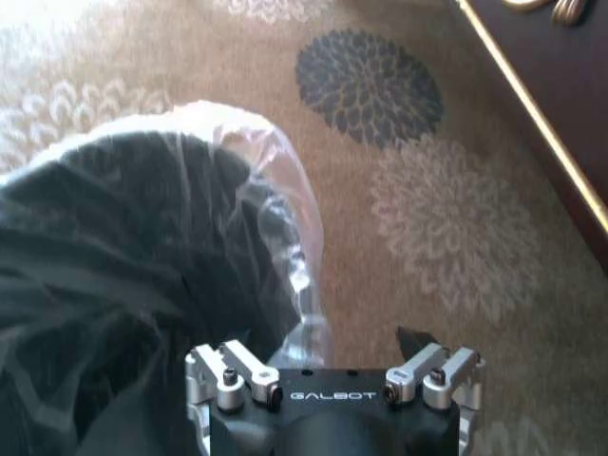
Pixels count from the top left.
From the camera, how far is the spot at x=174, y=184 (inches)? 9.1 inches
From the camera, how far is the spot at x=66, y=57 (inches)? 25.4 inches
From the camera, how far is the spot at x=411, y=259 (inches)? 19.9 inches
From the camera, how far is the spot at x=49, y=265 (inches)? 8.5 inches
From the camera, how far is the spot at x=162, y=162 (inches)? 8.7 inches
